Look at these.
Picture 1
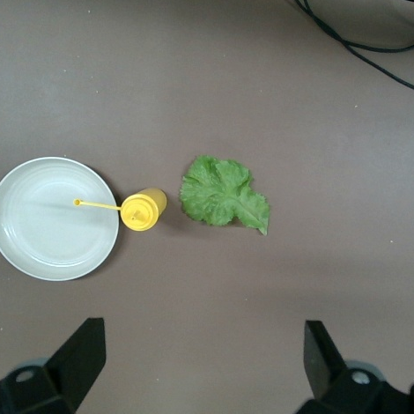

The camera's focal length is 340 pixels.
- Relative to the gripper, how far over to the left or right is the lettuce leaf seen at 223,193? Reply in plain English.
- Approximately 0.4 cm to the right.
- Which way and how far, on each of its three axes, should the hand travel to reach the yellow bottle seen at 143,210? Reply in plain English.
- Move the gripper 9.4 cm to the left, 2.2 cm up and 26.1 cm forward.
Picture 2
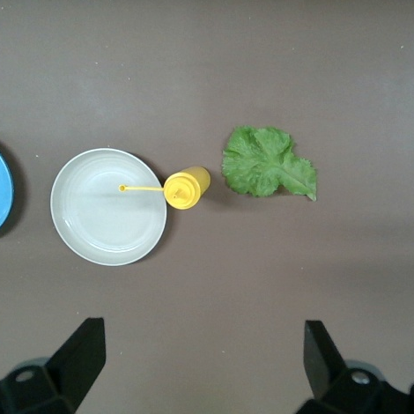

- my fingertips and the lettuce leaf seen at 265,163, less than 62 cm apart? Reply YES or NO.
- YES
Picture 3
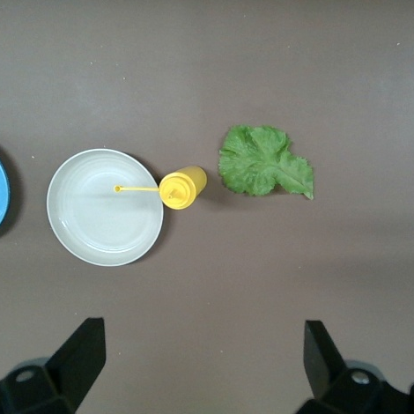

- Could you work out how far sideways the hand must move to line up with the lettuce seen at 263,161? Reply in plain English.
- It comes to 6.8 cm to the right.
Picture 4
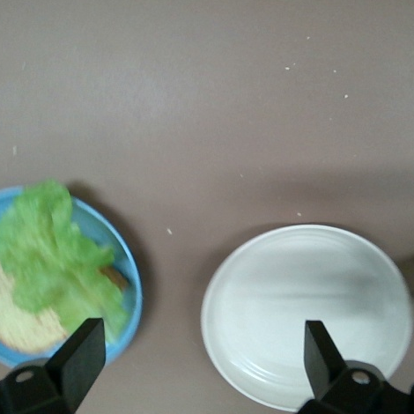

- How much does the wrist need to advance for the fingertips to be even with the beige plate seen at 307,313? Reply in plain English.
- About 16.9 cm.
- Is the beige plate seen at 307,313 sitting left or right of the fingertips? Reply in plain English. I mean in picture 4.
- For the beige plate seen at 307,313, it's right.
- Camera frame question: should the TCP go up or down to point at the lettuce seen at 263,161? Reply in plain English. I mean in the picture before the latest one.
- Go up.
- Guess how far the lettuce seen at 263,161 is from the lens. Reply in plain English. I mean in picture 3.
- About 54.6 cm.
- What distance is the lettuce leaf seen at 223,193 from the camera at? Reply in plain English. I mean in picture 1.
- Approximately 56.5 cm.
